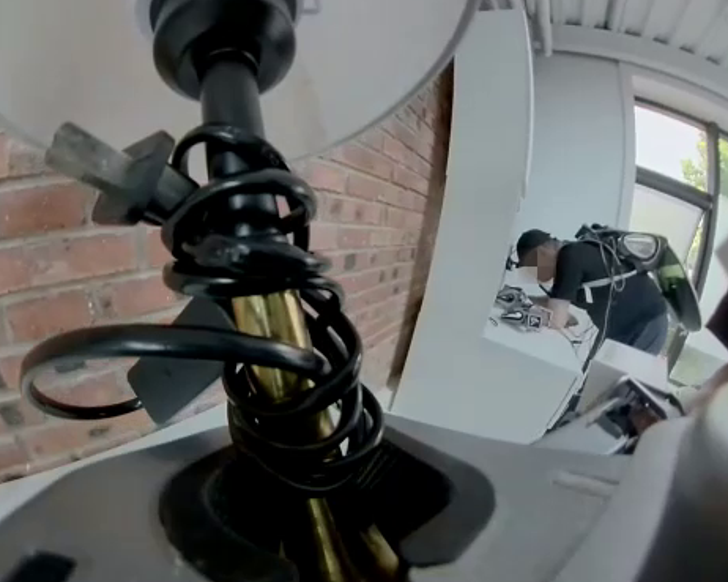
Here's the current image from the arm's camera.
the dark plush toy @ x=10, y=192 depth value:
Not in frame.
d(the spot at pixel x=479, y=149, the spot at pixel x=385, y=249):
470mm.
range to the spot at pixel x=273, y=319:
66mm.
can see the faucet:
No.
the brass stem @ x=289, y=379 or the spot at pixel x=536, y=320 nearer camera:
The brass stem @ x=289, y=379.
